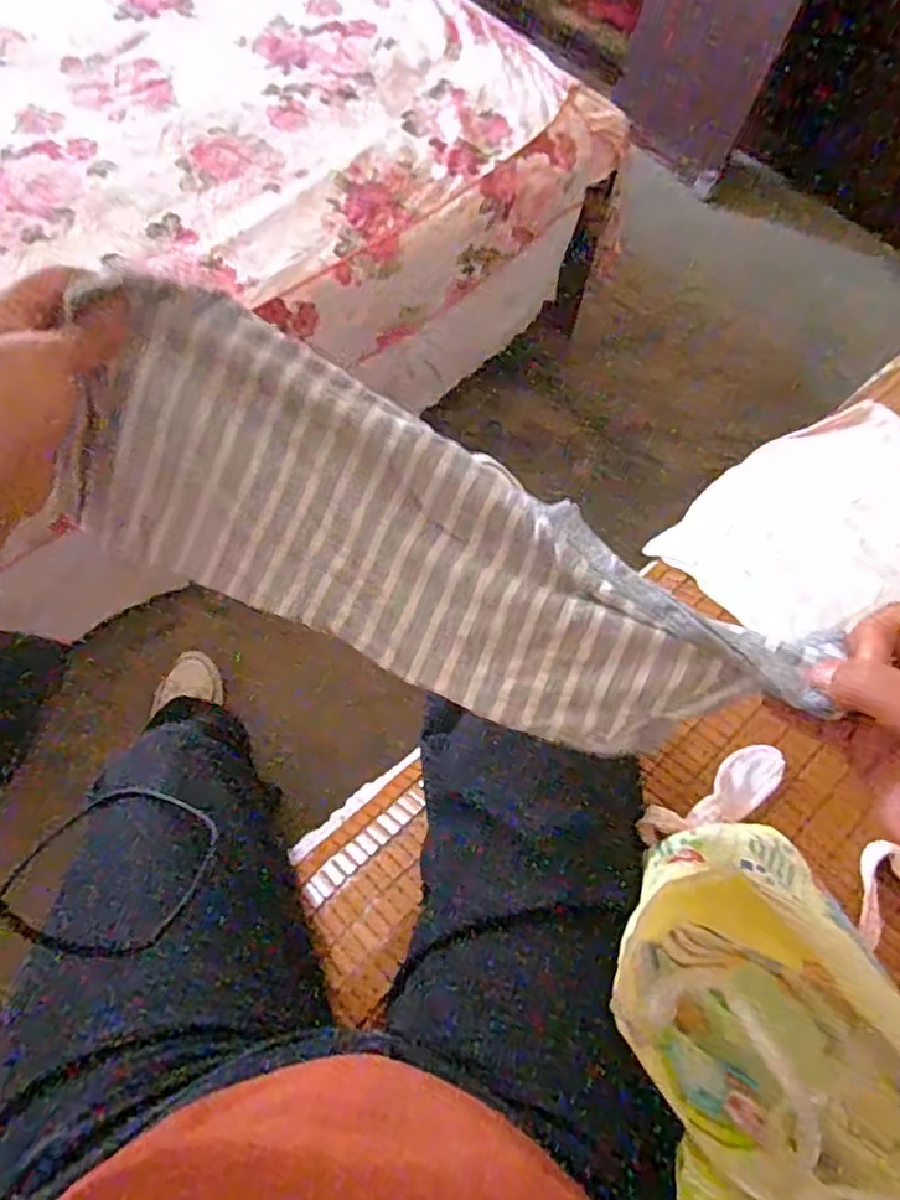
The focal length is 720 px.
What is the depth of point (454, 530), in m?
0.335
